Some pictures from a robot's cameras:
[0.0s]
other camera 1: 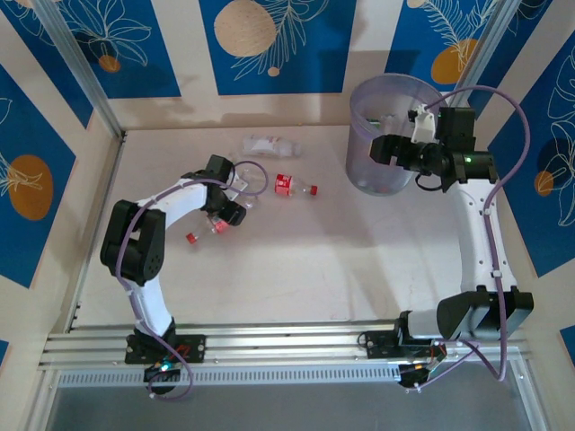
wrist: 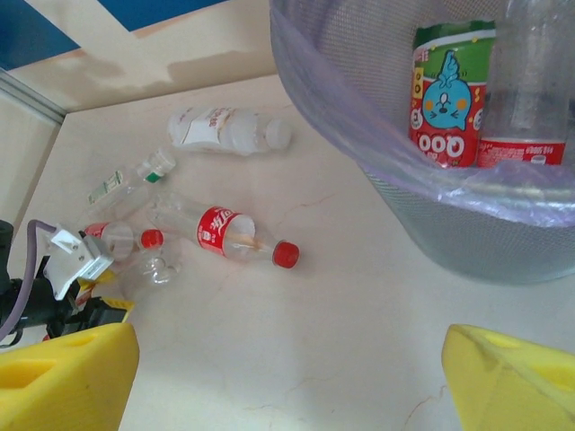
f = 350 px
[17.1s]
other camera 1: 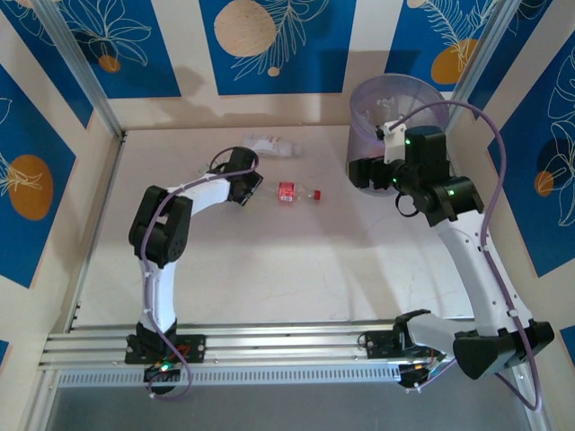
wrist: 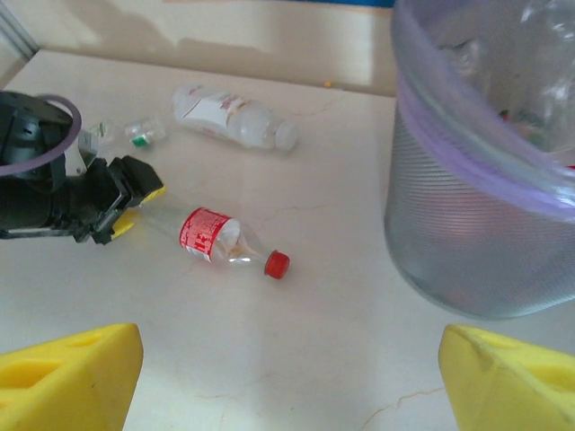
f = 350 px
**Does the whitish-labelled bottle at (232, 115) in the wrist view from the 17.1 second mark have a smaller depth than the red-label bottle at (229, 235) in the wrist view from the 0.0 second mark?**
no

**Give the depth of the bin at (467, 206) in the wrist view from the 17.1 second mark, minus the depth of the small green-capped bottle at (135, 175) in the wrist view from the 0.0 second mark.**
-34.3 centimetres

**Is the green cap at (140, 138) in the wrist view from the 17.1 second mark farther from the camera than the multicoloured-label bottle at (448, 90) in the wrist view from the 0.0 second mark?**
yes

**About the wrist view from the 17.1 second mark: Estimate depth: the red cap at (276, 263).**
41.3 centimetres

